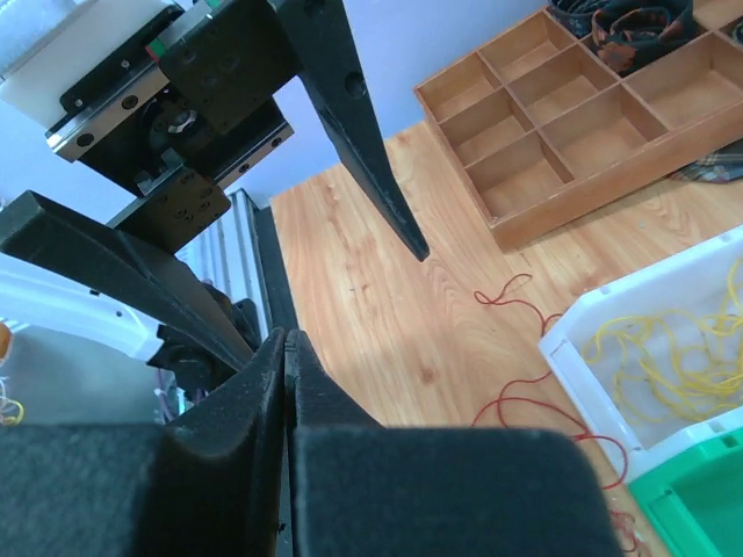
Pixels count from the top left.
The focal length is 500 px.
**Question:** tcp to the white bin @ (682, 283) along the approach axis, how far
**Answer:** 0.16 m ahead.

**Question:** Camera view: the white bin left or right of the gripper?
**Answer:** It's right for the white bin.

